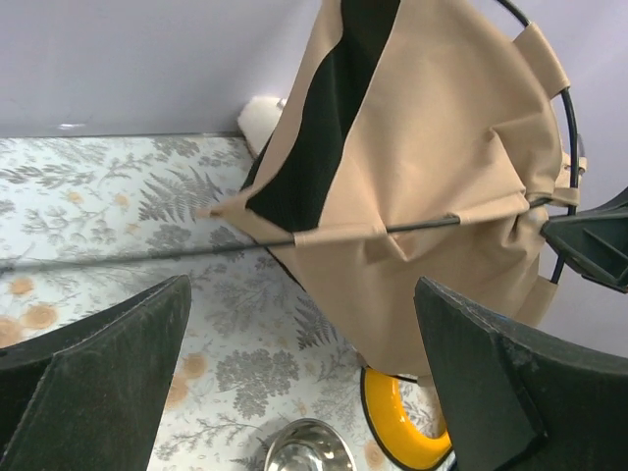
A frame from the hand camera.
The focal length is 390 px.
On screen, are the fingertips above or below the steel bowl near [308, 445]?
The fingertips appear above the steel bowl near [308, 445] in the picture.
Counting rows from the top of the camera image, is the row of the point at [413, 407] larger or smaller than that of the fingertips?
The row number is larger for the point at [413, 407].
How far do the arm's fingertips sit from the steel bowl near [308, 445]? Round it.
Around 0.44 m, I'd say.
